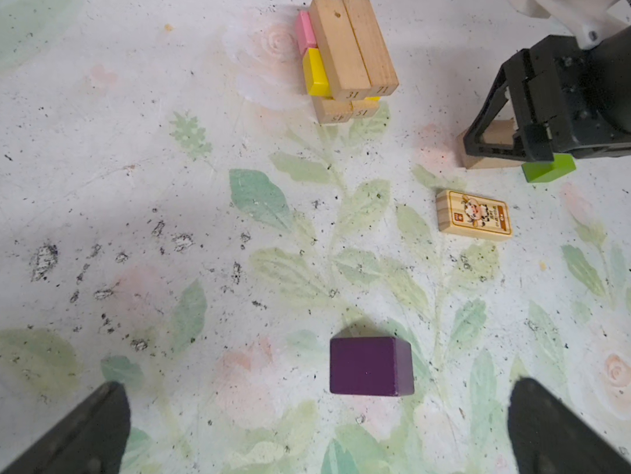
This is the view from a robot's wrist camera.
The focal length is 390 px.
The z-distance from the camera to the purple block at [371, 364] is 24cm.
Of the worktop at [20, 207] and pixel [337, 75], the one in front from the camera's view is the worktop at [20, 207].
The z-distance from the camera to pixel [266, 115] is 28cm.
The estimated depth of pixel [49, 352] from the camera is 21cm.
